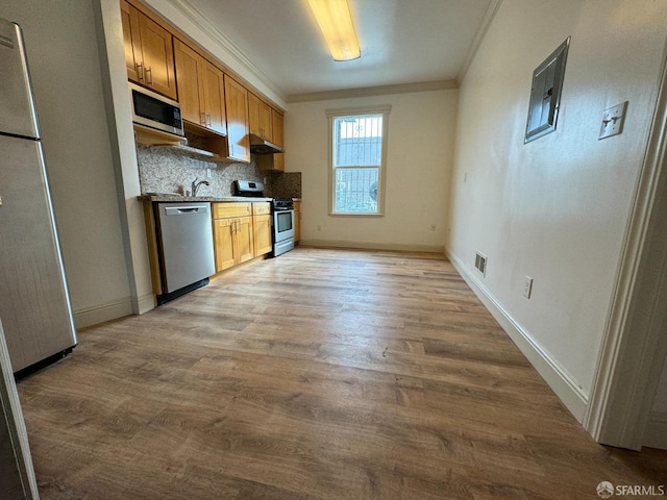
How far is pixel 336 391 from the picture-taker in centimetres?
122

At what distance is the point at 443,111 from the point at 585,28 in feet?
10.6

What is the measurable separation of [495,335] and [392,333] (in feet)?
2.24

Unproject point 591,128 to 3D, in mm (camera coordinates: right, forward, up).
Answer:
(1090, 1099, 513)

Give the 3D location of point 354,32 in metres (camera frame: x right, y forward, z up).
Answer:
(0.23, 2.83, 2.36)

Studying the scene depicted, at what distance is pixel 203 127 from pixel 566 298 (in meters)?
3.42

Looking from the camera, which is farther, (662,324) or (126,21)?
(126,21)

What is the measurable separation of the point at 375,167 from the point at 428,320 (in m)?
3.32

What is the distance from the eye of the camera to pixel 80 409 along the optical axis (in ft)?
3.64

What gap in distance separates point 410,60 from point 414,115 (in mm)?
893

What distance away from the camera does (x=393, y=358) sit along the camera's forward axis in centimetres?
147

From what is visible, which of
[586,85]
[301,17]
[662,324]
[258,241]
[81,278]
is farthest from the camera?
[258,241]

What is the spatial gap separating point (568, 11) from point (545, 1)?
0.35 m

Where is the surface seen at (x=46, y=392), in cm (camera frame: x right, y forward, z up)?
(-134, 121, -66)

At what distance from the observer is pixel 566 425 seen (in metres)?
1.04

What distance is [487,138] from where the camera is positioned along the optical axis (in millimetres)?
2506

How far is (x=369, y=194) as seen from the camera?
472 centimetres

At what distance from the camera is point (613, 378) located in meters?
0.91

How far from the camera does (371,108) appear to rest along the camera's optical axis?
14.3ft

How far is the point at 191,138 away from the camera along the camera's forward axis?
3.12 meters

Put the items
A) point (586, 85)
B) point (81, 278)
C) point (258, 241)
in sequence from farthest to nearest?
point (258, 241), point (81, 278), point (586, 85)

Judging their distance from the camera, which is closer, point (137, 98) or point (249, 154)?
point (137, 98)

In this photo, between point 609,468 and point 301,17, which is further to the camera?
point 301,17
